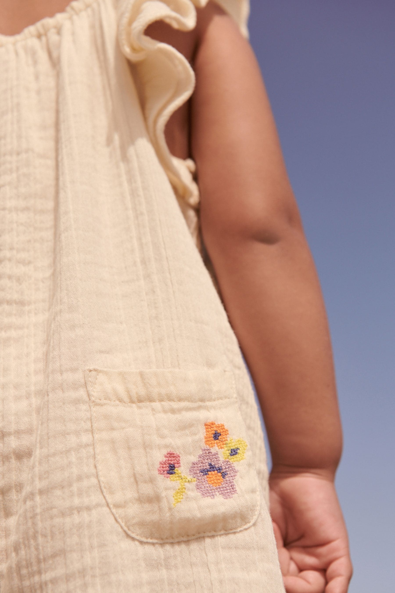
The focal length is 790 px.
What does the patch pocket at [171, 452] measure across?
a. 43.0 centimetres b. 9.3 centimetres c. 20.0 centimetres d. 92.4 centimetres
b. 9.3 centimetres
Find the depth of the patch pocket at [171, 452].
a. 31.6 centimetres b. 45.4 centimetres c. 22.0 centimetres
b. 45.4 centimetres
